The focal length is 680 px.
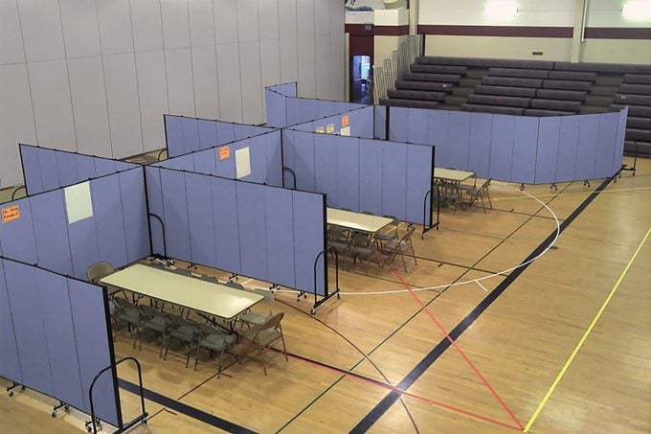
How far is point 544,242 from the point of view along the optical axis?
14602mm

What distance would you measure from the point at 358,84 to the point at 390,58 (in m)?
3.61

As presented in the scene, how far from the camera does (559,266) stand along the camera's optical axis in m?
13.3

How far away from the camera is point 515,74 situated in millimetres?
25844

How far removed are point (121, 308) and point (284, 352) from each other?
2.72 metres

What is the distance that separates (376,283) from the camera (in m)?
12.7

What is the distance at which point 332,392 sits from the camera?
9.16 meters

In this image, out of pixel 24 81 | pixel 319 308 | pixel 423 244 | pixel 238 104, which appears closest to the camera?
pixel 319 308

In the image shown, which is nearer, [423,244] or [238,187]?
[238,187]

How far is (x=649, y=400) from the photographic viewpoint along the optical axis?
8.91 meters

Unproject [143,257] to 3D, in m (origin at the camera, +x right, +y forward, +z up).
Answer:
(-3.59, 13.30, -0.79)

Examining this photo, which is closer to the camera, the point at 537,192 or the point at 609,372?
the point at 609,372

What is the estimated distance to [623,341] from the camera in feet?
34.3

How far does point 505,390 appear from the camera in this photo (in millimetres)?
9172

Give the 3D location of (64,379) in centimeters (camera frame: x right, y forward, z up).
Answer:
(-331, 857, -207)

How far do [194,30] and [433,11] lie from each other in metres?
10.8

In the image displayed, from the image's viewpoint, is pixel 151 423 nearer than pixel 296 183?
Yes

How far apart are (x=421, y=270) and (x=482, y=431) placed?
520cm

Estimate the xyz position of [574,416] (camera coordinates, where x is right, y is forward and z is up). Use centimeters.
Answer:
(317, 858, -253)

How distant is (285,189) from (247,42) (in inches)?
581

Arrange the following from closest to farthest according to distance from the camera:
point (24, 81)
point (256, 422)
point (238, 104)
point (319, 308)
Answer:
point (256, 422) < point (319, 308) < point (24, 81) < point (238, 104)

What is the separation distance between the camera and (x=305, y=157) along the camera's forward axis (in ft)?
51.6

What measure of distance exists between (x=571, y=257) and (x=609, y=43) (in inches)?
564
